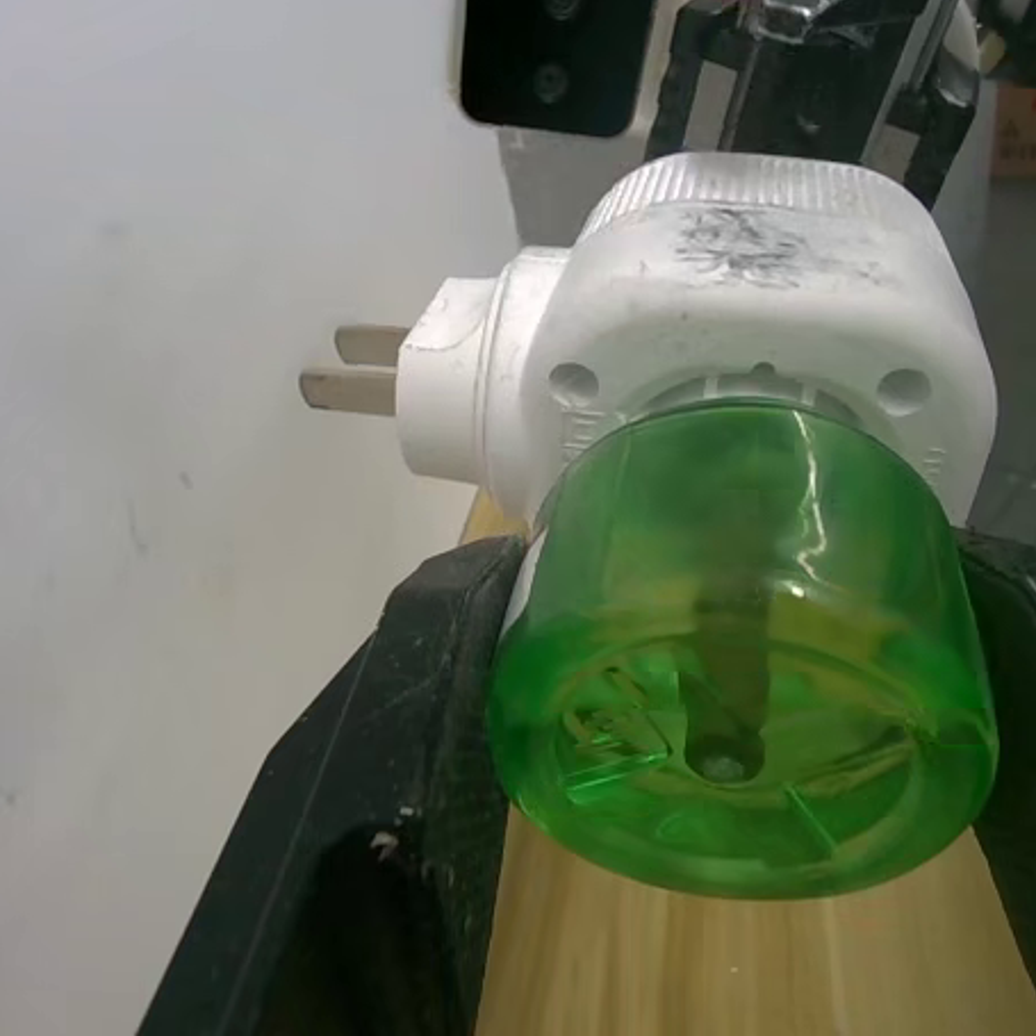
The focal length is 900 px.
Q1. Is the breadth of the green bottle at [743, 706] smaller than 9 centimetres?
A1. yes

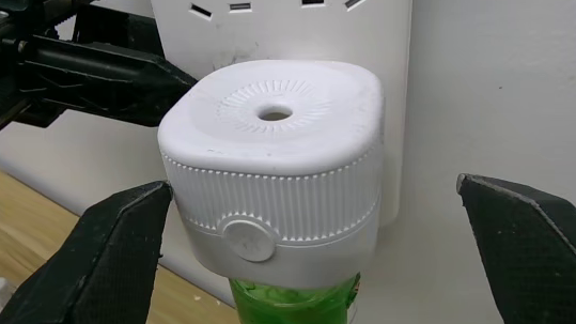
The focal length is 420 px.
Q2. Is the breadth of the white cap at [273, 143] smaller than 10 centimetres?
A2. yes

